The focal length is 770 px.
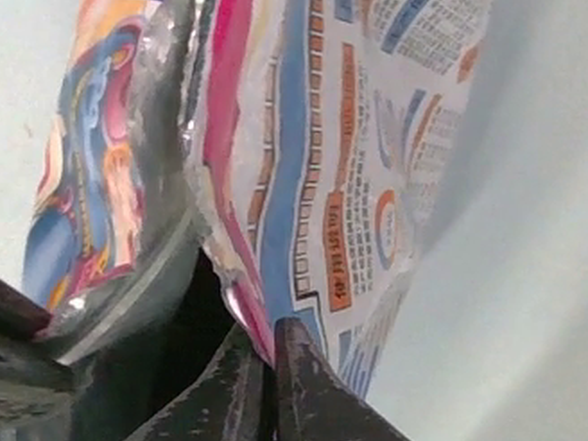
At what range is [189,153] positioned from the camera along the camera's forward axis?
4.78 inches

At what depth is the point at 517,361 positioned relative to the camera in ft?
1.503

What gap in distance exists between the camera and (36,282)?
286 millimetres

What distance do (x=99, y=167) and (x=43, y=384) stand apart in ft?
0.452

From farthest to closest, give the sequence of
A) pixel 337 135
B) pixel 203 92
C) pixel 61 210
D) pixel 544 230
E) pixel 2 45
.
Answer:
pixel 544 230 > pixel 2 45 > pixel 61 210 > pixel 337 135 > pixel 203 92

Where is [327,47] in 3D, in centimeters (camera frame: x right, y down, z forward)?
(0.7, -3.6, 16.3)

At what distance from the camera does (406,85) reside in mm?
265

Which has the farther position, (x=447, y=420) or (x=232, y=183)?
(x=447, y=420)

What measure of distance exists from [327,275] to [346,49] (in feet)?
0.168

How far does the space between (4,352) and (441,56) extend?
0.695 feet

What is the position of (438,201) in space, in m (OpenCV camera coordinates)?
(0.080, -0.010, 0.435)

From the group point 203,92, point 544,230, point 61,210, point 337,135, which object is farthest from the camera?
point 544,230

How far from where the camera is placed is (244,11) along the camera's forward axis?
0.123 metres

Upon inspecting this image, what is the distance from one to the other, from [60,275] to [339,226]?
0.440 feet

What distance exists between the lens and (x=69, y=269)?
270 millimetres

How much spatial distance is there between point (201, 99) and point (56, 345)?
4.7 centimetres

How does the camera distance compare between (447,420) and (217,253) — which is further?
(447,420)

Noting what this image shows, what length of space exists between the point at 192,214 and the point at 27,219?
31.4 cm

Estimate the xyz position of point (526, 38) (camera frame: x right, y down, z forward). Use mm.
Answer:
(125, -98, 422)

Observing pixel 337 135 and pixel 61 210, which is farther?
pixel 61 210

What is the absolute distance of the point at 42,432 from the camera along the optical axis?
0.136 meters

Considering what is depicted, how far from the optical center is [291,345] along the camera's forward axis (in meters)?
0.123

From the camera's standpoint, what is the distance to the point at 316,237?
0.168 meters
